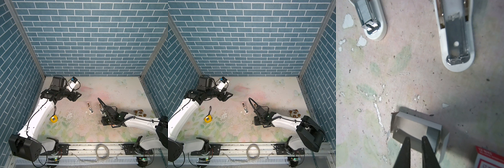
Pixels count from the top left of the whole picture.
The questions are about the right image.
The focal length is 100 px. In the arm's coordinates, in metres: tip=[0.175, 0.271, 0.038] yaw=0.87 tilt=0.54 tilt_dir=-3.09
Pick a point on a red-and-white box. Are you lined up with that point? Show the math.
Red-and-white box: pixel (495, 161)
Spot straight below the gripper: (420, 131)
Error right in the image ≈ 0.067 m
Error up in the image ≈ -0.010 m
Image right, in the arm's axes = (cos(yaw), sin(yaw)) = (cos(0.87), sin(0.87)) = (0.645, 0.764)
Image up, in the arm's axes = (-sin(yaw), cos(yaw)) = (-0.764, 0.645)
Move = error right × image right + error up × image up = 0.067 × (0.645, 0.764) + (-0.010) × (-0.764, 0.645) = (0.051, 0.045) m
Goal = tip + move = (0.175, 0.271) + (0.051, 0.045) = (0.226, 0.316) m
Length of the move = √(0.051² + 0.045²) = 0.068 m
Lined up (within 0.02 m)? 0.068 ≥ 0.02, so no
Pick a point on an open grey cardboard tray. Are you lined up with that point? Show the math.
Open grey cardboard tray: pixel (424, 122)
Spot straight below the gripper: (420, 131)
Error right in the image ≈ 0.004 m
Error up in the image ≈ 0.008 m
Image right, in the arm's axes = (cos(yaw), sin(yaw)) = (cos(0.87), sin(0.87)) = (0.645, 0.764)
Image up, in the arm's axes = (-sin(yaw), cos(yaw)) = (-0.764, 0.645)
Move = error right × image right + error up × image up = 0.004 × (0.645, 0.764) + 0.008 × (-0.764, 0.645) = (-0.004, 0.008) m
Goal = tip + move = (0.175, 0.271) + (-0.004, 0.008) = (0.171, 0.279) m
Length of the move = √((-0.004)² + 0.008²) = 0.009 m
Lined up (within 0.02 m)? 0.009 < 0.02, so yes
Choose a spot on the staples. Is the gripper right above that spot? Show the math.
Staples: pixel (404, 74)
Spot straight below the gripper: (420, 131)
Error right in the image ≈ -0.021 m
Error up in the image ≈ 0.059 m
Image right, in the arm's axes = (cos(yaw), sin(yaw)) = (cos(0.87), sin(0.87)) = (0.645, 0.764)
Image up, in the arm's axes = (-sin(yaw), cos(yaw)) = (-0.764, 0.645)
Move = error right × image right + error up × image up = -0.021 × (0.645, 0.764) + 0.059 × (-0.764, 0.645) = (-0.059, 0.022) m
Goal = tip + move = (0.175, 0.271) + (-0.059, 0.022) = (0.116, 0.293) m
Length of the move = √((-0.059)² + 0.022²) = 0.063 m
Lined up (within 0.02 m)? 0.063 ≥ 0.02, so no
